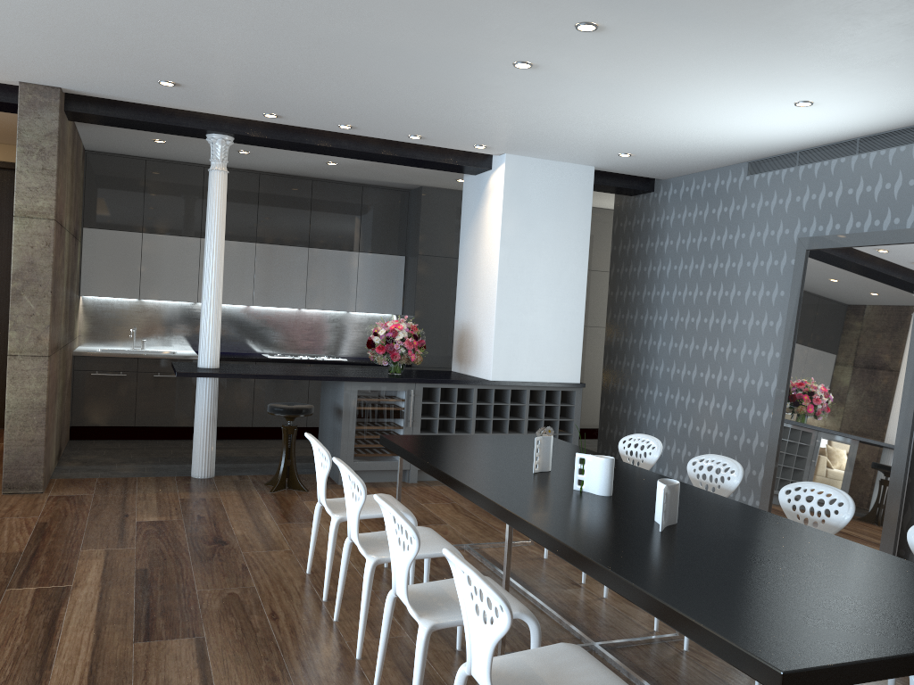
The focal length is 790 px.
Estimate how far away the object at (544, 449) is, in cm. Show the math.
Endpoints: (544, 426), (541, 472)
Physical size ~ 24.1 cm
Size in the image = sqrt((544 - 541)**2 + (472 - 426)**2) = 46 px
Distance = focal length * physical size / size in the image = 790 * 24.1 / 46 = 413.9 cm
